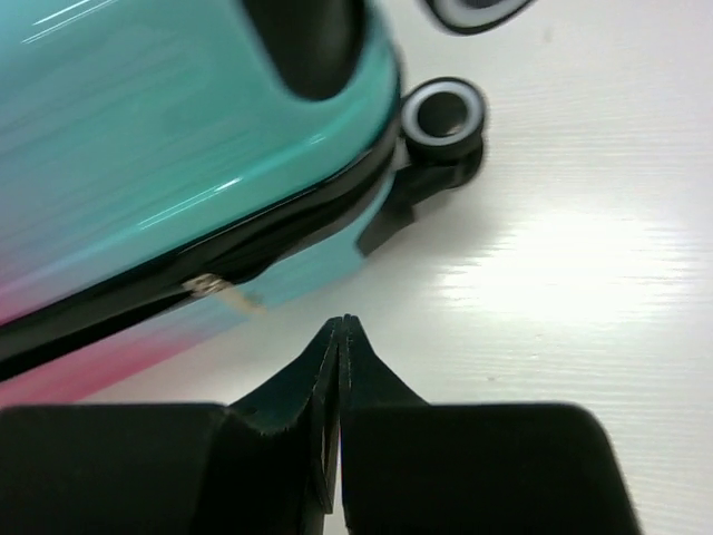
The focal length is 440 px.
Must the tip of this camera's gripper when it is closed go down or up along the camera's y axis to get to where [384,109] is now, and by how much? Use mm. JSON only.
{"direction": "up", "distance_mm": 82}

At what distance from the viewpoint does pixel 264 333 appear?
307 millimetres

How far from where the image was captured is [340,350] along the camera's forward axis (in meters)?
0.111

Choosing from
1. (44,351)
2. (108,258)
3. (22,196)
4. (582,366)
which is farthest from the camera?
(582,366)

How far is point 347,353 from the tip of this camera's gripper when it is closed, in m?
0.042

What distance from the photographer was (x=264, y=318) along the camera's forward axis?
12.18 inches

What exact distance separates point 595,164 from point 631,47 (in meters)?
0.093

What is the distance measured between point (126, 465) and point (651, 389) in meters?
0.286

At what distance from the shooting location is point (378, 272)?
299 millimetres

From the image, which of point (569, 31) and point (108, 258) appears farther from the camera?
point (569, 31)

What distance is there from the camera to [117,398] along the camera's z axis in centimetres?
31.8

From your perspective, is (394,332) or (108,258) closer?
(108,258)

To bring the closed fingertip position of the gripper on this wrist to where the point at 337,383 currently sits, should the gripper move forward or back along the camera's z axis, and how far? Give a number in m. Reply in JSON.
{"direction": "back", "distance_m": 0.055}

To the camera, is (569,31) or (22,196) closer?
(22,196)

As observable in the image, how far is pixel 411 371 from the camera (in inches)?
10.95

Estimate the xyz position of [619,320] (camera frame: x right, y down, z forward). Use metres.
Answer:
(0.154, 0.029, 0.258)

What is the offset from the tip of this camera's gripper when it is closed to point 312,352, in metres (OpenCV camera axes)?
(-0.006, 0.001, -0.040)

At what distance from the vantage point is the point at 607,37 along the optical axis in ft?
1.005

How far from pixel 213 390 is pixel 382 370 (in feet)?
0.788

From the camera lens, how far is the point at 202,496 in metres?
0.030

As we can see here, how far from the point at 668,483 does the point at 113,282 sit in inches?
11.60

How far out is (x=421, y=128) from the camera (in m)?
0.251

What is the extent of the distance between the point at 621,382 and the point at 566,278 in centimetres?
6.7

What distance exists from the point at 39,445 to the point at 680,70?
0.379m

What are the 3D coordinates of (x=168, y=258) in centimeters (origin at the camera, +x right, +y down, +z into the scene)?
(-7.9, -0.5, 18.3)

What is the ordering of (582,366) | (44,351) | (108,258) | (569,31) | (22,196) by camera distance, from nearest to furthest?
(22,196), (108,258), (44,351), (582,366), (569,31)

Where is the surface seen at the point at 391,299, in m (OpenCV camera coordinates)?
(0.022, 0.019, 0.293)
